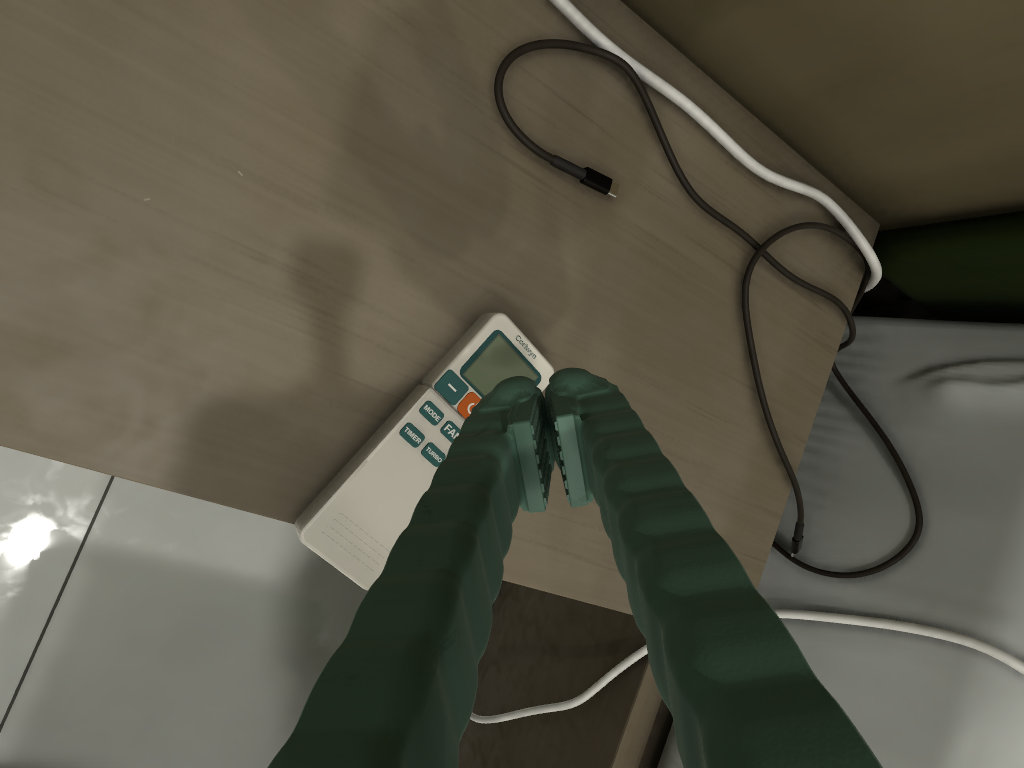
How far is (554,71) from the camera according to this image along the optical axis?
0.353 metres

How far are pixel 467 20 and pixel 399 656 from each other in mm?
330

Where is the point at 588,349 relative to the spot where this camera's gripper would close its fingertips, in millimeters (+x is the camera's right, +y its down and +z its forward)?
(33, -38, 147)

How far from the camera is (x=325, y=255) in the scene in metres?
0.305

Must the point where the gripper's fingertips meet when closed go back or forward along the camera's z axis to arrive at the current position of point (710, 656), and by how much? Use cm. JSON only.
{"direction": "back", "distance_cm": 14.6}

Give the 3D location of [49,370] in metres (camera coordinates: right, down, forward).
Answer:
(-0.196, -0.006, 0.260)

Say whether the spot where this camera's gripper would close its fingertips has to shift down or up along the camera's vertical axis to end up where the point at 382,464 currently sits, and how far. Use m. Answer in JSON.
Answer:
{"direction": "down", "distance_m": 0.024}

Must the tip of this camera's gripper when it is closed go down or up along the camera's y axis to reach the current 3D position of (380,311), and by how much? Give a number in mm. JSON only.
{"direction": "up", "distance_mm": 55}

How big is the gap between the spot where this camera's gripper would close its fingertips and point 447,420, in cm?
10.0

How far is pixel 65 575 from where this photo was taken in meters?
0.621

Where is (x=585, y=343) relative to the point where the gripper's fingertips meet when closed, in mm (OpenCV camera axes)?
(31, -42, 145)

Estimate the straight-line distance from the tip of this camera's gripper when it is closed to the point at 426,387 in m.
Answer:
0.105

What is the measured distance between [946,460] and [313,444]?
1.538 ft

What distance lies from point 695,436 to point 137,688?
0.648 meters

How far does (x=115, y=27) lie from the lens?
0.260 meters

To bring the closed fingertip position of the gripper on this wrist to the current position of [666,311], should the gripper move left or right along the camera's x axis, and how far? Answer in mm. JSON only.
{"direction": "right", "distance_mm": 87}

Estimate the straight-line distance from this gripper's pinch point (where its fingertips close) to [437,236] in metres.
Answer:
0.147

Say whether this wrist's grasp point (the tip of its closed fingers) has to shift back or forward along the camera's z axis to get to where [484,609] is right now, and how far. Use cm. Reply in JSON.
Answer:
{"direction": "back", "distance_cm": 9.6}

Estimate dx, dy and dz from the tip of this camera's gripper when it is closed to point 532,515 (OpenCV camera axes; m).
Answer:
(-0.002, 0.063, 0.139)

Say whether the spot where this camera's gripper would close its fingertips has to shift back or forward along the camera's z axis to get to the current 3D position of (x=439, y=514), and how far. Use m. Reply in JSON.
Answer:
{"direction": "back", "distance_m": 0.086}
